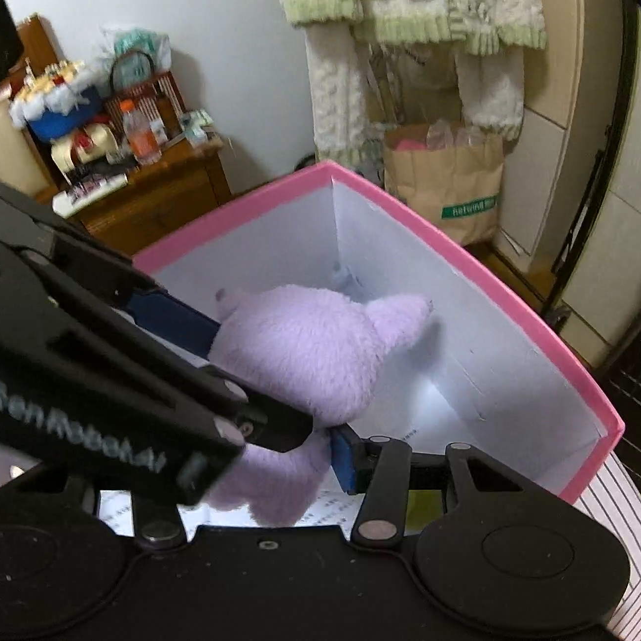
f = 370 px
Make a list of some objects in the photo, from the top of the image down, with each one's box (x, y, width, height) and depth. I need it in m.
1. white knitted garment: [306, 23, 63, 142], 0.537 m
2. white knitted garment: [456, 47, 68, 93], 0.592 m
3. brown woven basket: [105, 48, 81, 83], 0.779 m
4. blue basket: [29, 87, 74, 54], 0.676 m
5. orange plastic bottle: [120, 100, 42, 65], 0.752 m
6. clear plastic bag: [426, 119, 28, 32], 0.724 m
7. brown paper bag: [383, 125, 121, 121], 0.732 m
8. clear plastic bag: [456, 125, 30, 22], 0.676 m
9. wooden cabinet: [76, 141, 156, 114], 0.828 m

